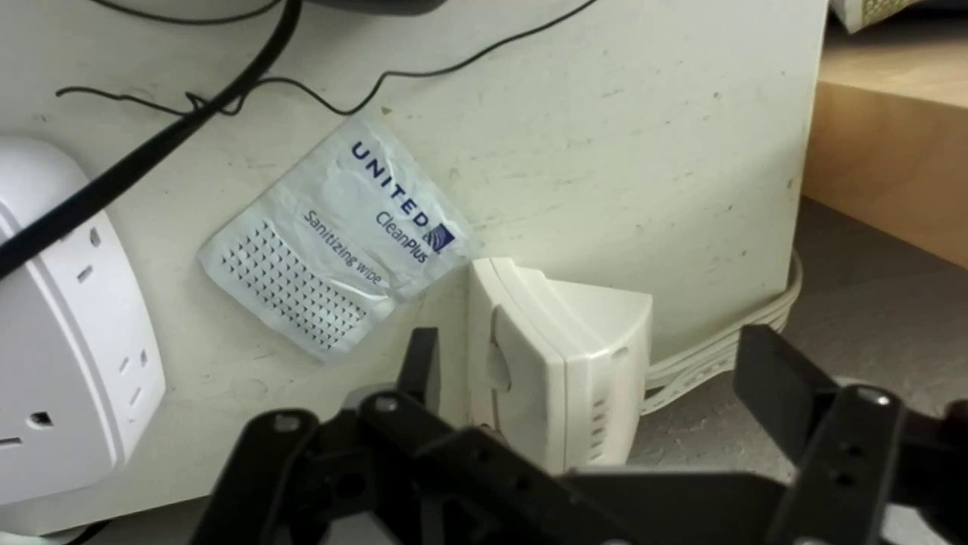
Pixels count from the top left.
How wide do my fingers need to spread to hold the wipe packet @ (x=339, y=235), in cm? 7.7 cm
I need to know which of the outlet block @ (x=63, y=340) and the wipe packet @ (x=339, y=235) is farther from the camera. the wipe packet
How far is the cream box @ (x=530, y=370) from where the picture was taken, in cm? 18.3 cm
